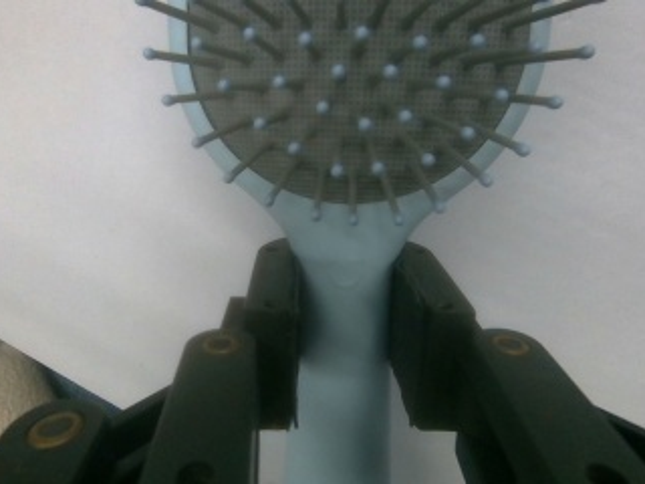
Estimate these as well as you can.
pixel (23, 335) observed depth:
150 millimeters
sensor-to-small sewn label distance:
No small sewn label visible
